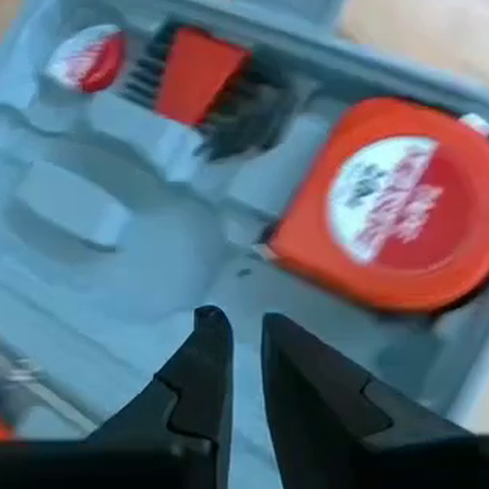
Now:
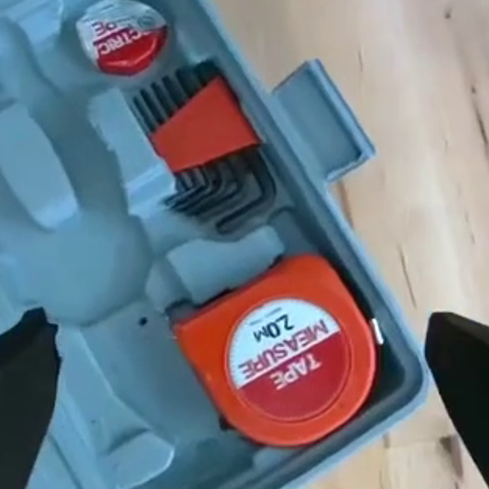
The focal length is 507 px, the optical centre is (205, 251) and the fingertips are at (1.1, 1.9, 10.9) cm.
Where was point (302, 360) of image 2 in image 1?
[420, 195]
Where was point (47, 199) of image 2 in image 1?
[97, 220]
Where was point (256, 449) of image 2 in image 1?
[433, 320]
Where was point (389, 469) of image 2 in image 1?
out of view
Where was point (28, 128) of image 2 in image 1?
[53, 174]
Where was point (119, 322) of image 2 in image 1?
[222, 287]
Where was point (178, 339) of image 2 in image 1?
[281, 258]
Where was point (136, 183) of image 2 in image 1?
[162, 153]
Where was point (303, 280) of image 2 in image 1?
[365, 125]
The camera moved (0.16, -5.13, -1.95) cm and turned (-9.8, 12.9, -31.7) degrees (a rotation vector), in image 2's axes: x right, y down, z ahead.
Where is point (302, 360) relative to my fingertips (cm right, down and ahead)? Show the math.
Same point in image 1: (420, 195)
Lens distortion: small
With the camera's turn undone = (420, 195) rotated by (9.8, -12.9, 31.7) degrees = (322, 203)
Disparity in y = 203 − 360 = -157 px
Pixels from centre = 203 − 251 = -48 px
Depth = (focal length × move down − pixels from centre × move ahead) / disparity = (507 × (-5.13) − (-48) × (-1.95)) / (-157) = (-2600.91 − 93.6) / (-157) = -2694.51 / (-157) = 17.2 cm
Right of the camera = (x − centre x) × depth / focal length = (302 − 205) × 17.2 / 507 = 3.3 cm
Down from the camera = (y − centre y) × depth / focal length = (360 − 251) × 17.2 / 507 = 3.7 cm
From the fingertips = (right, down, depth) − fingertips = (3.3, 3.7, 17.2) − (1.1, 1.9, 10.9) = (2.2, 1.8, 6.3) cm
Would the fingertips close on that exact spot? no
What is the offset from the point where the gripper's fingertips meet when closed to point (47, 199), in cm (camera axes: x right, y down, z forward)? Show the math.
Same point in image 1: (97, 220)
Lens distortion: small
With the camera's turn undone = (97, 220) rotated by (9.8, -12.9, 31.7) degrees = (31, 38)
Disparity in y = 38 − 199 = -161 px
Pixels from centre = 38 − 251 = -213 px
Depth = (focal length × move down − pixels from centre × move ahead) / disparity = (507 × (-5.13) − (-213) × (-1.95)) / (-161) = (-2600.91 − 415.35) / (-161) = -3016.26 / (-161) = 18.7 cm
Right of the camera = (x − centre x) × depth / focal length = (47 − 205) × 18.7 / 507 = -5.8 cm
Down from the camera = (y − centre y) × depth / focal length = (199 − 251) × 18.7 / 507 = -1.9 cm
From the fingertips = (right, down, depth) − fingertips = (-5.8, -1.9, 18.7) − (1.1, 1.9, 10.9) = (-6.9, -3.8, 7.8) cm
Would the fingertips close on that exact spot? no
